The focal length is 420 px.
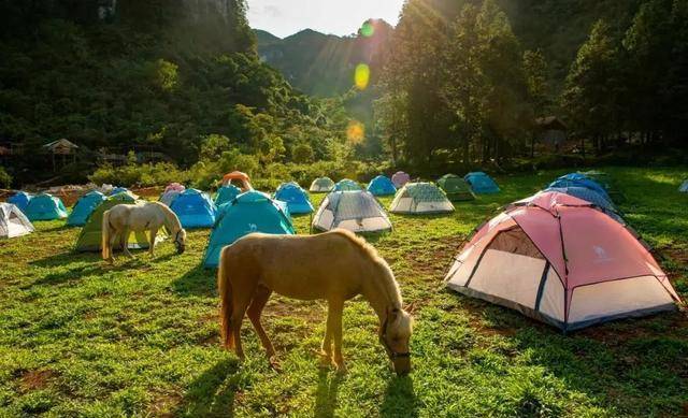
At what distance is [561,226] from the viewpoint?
287 inches

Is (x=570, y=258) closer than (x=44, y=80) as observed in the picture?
Yes

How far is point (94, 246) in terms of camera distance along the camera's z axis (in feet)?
45.1

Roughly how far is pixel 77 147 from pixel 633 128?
62.9 m

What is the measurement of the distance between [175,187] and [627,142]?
4926 cm

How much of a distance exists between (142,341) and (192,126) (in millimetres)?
62957

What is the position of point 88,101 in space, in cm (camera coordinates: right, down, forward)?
(-3881, -1634, 6312)

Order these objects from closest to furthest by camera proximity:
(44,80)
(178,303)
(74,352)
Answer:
(74,352)
(178,303)
(44,80)

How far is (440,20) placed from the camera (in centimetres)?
4366

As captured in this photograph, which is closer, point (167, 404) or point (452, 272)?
point (167, 404)

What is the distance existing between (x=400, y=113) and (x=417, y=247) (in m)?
34.1

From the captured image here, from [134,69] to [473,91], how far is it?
61006 millimetres

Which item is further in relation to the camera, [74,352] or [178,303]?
[178,303]

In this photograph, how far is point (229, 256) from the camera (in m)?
5.89

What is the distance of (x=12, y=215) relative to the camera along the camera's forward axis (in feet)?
57.5

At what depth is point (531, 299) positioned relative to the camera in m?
7.26

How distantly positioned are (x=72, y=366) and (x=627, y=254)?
9101mm

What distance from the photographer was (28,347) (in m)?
6.89

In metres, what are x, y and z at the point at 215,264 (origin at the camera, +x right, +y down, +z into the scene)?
(-3.43, 1.49, 11.10)

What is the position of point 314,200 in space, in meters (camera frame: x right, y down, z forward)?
(-2.05, -0.60, 28.81)

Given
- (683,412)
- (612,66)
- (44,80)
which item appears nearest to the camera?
(683,412)

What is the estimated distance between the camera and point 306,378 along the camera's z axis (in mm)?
5551

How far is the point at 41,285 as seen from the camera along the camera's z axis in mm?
10375
